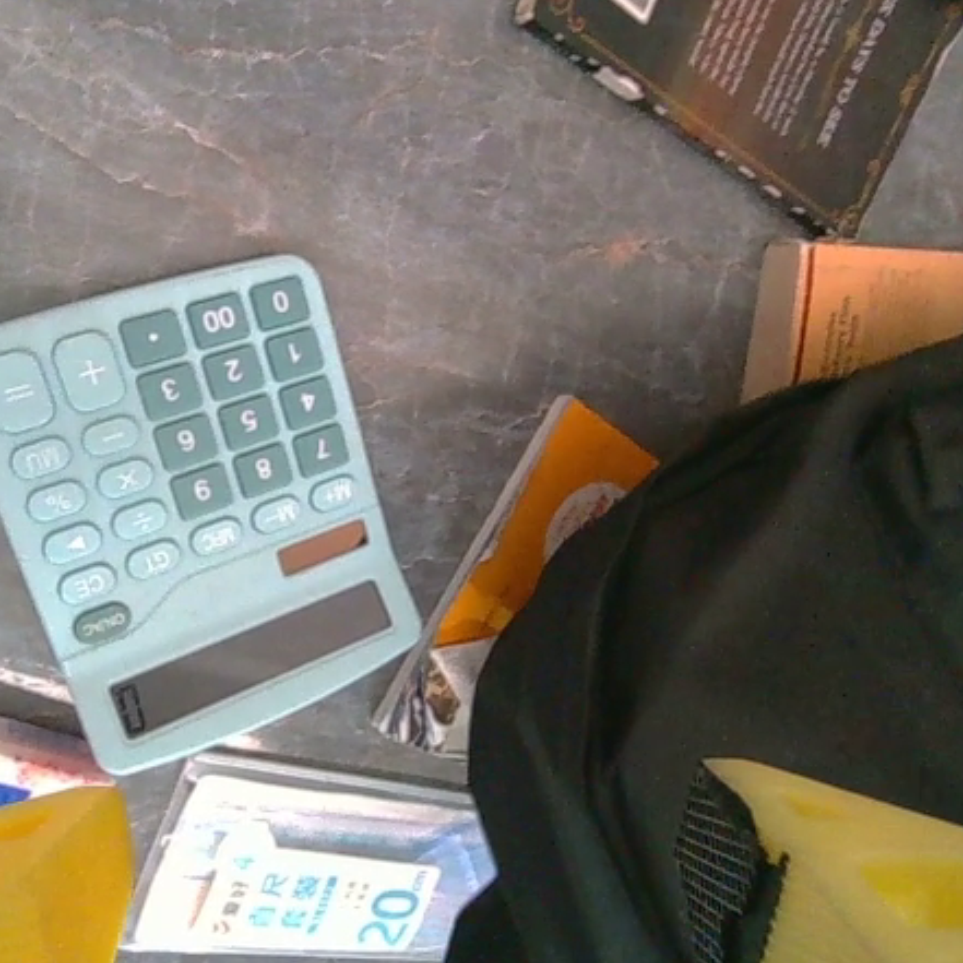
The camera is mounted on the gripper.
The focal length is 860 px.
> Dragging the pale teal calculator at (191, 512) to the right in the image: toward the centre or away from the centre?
toward the centre
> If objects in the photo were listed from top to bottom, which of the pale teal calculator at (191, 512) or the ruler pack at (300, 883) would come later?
the ruler pack
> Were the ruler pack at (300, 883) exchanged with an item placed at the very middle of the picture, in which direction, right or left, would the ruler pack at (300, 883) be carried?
right
